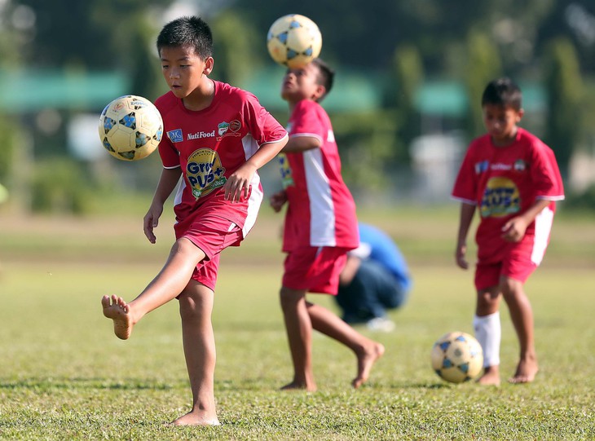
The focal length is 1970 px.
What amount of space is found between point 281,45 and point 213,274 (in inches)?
150

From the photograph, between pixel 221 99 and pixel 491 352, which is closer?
pixel 221 99

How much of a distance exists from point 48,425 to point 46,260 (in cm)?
4036

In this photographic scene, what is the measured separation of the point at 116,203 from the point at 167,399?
66.7m

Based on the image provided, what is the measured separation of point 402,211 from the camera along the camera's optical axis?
78.5 meters

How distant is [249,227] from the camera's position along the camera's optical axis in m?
10.5

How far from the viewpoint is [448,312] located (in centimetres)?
2489

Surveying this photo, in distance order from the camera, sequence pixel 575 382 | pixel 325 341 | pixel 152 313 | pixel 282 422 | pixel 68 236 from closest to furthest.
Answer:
pixel 282 422, pixel 575 382, pixel 325 341, pixel 152 313, pixel 68 236

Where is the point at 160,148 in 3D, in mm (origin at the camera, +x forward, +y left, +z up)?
(10859, 753, 396)

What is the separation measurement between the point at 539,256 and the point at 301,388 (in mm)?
2230

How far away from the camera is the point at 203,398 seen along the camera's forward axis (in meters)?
9.76

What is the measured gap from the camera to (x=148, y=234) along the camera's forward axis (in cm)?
1077

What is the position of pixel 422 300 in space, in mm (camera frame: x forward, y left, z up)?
(29047, -1846, -1179)

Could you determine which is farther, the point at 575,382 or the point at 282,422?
the point at 575,382

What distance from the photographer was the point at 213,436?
8.98 m

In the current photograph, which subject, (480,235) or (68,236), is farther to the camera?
(68,236)

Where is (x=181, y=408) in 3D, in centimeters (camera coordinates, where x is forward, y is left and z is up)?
(1075, 63, -103)

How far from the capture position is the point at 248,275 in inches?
1622

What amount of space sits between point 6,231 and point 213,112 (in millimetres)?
49855

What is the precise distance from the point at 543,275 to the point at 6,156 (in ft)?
112

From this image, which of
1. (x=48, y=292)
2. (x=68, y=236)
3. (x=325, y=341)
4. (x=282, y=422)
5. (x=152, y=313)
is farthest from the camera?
(x=68, y=236)

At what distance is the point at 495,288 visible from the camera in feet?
45.9

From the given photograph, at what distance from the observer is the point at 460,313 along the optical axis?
2459cm
